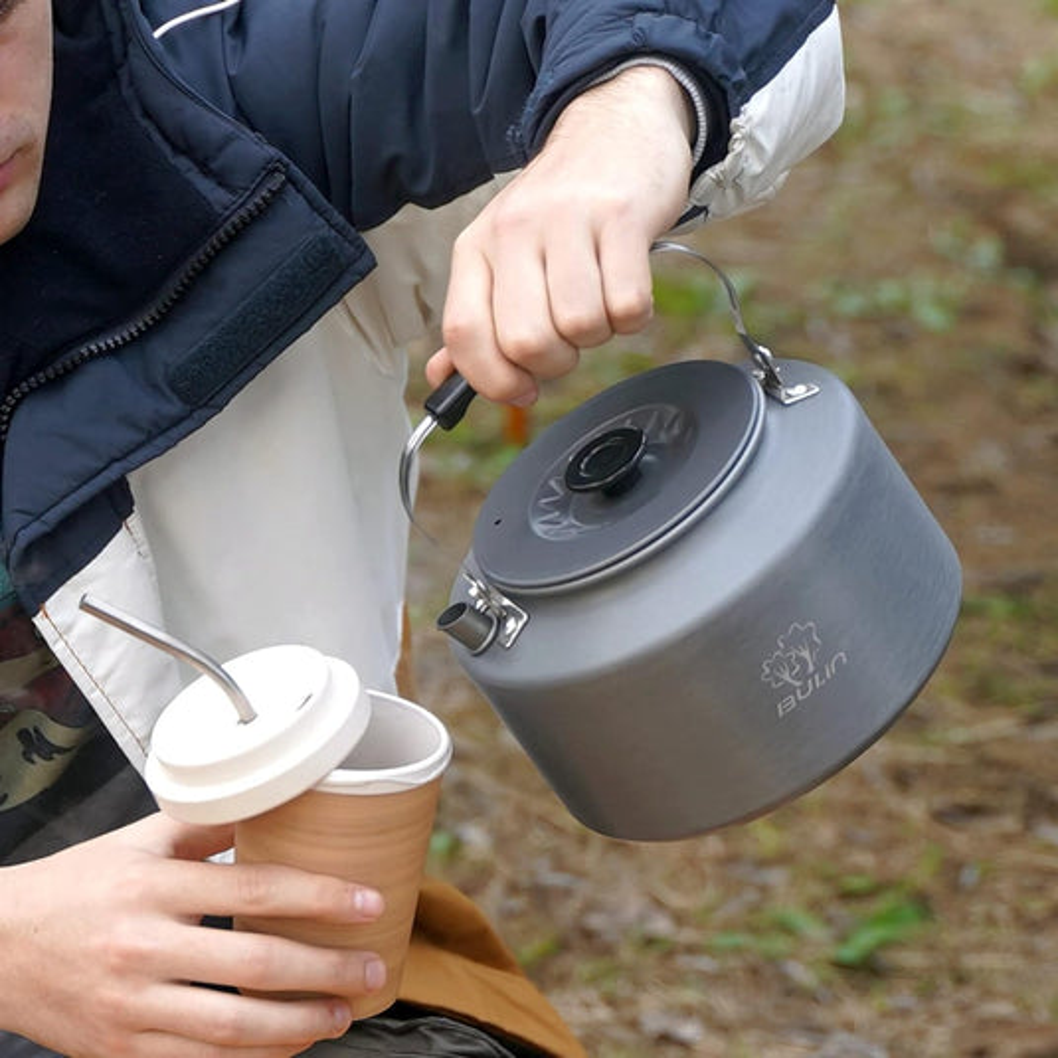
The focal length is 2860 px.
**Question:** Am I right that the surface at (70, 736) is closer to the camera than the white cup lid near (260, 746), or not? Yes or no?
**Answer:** No

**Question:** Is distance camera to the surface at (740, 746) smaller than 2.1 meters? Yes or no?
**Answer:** Yes

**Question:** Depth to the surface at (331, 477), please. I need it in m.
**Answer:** 1.345

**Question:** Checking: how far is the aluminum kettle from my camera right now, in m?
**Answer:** 1.086

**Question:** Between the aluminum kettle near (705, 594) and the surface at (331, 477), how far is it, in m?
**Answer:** 0.309

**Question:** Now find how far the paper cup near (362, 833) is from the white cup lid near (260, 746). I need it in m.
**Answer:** 0.063

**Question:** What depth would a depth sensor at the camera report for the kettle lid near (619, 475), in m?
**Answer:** 1.136

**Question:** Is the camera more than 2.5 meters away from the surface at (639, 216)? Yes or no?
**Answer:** No

